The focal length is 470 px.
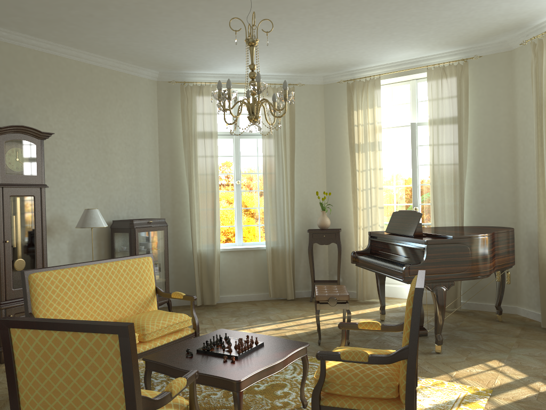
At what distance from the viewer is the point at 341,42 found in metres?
6.10

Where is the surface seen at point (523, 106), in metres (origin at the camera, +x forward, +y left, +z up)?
(6.06, -3.22, 1.26)

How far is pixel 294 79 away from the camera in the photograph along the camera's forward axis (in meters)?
7.66

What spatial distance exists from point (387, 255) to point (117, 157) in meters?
3.93

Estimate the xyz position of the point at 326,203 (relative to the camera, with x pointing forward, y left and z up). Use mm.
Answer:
(7441, -835, 21)

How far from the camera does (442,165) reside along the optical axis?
6.57 m

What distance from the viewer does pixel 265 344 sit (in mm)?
3595

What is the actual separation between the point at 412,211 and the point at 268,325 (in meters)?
2.31

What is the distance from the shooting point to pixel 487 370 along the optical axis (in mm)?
4285

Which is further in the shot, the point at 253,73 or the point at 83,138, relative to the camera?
the point at 83,138

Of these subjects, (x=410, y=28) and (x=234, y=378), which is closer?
(x=234, y=378)

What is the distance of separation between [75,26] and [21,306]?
3111mm

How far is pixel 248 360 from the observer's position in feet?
10.7

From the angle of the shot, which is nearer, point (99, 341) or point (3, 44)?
point (99, 341)

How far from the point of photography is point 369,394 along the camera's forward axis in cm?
270

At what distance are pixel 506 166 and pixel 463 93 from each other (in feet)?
3.74

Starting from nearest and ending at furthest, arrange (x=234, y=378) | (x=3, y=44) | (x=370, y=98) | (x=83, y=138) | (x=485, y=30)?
1. (x=234, y=378)
2. (x=3, y=44)
3. (x=485, y=30)
4. (x=83, y=138)
5. (x=370, y=98)

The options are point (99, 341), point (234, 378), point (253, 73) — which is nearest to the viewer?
point (99, 341)

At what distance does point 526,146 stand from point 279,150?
3.45 meters

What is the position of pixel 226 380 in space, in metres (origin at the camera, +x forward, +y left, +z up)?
(2.92, 0.28, -1.08)

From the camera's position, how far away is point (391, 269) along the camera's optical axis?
5050 mm

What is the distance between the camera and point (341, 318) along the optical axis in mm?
6277

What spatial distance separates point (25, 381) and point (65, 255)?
4.16 meters
